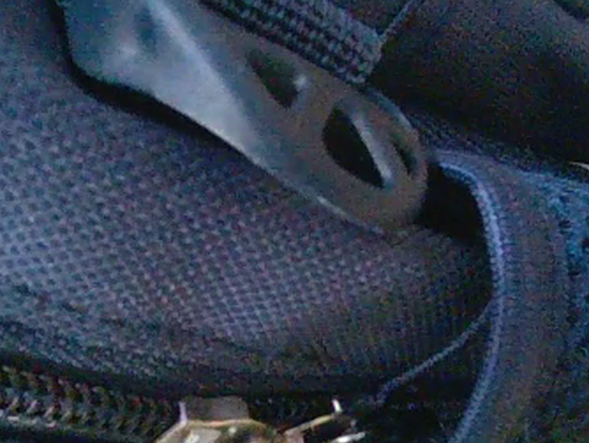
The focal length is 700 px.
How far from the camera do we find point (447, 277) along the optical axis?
2.73 inches

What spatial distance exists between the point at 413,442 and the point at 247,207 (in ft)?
0.107

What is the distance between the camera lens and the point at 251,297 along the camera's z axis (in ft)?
0.208

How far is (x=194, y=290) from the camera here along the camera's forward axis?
0.062 m

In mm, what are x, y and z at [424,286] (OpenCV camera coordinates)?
(13, 6, 68)

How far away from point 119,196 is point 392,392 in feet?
0.114

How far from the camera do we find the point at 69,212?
56 millimetres

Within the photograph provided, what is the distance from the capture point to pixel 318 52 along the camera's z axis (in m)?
0.065

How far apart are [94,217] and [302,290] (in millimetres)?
20

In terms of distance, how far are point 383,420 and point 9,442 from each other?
37 millimetres

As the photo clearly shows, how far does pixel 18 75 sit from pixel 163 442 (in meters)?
0.036

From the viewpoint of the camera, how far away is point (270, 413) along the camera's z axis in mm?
69

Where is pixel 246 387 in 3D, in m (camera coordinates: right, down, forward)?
(-0.005, 0.016, 0.067)

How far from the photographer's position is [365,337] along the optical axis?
68 millimetres

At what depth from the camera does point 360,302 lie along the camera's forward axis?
6.6 centimetres

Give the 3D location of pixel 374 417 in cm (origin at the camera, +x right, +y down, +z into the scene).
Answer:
(0.8, 2.0, 7.3)

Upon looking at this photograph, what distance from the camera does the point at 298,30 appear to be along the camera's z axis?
6.4 centimetres
